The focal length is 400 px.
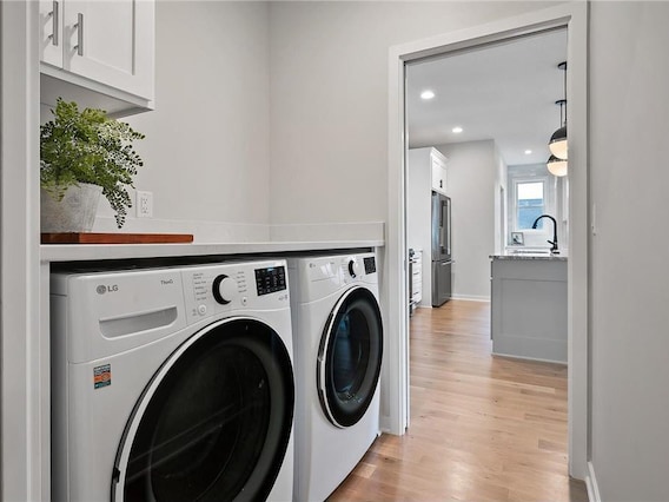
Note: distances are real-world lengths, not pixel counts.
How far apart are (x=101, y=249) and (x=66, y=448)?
37cm

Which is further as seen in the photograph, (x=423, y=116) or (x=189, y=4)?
(x=423, y=116)

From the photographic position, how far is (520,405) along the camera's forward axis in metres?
2.41

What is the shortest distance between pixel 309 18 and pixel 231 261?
176 cm

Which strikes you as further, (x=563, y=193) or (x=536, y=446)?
(x=563, y=193)

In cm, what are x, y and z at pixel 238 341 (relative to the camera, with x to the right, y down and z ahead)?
(-25, 24, 105)

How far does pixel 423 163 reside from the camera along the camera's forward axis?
595 cm

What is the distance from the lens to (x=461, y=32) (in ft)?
6.15

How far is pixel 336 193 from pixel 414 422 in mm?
1348

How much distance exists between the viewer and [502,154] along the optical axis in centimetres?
784

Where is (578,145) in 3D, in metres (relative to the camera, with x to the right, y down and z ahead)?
(1.04, -0.45, 1.65)

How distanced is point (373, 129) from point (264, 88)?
0.78 meters

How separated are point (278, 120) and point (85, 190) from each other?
4.93 ft

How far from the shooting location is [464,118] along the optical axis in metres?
5.46

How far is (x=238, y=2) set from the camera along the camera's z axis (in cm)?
221

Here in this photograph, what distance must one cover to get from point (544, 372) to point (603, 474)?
1.86 metres

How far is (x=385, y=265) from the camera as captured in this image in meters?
2.07

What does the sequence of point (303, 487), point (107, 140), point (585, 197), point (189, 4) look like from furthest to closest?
point (189, 4), point (585, 197), point (303, 487), point (107, 140)

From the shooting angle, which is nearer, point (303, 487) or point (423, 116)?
point (303, 487)

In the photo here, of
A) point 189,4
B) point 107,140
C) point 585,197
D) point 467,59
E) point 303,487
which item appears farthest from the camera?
point 467,59

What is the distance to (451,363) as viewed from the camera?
3256mm

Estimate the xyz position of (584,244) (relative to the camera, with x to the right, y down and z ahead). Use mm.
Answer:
(1058, -27, 1638)

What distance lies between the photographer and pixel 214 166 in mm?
2081
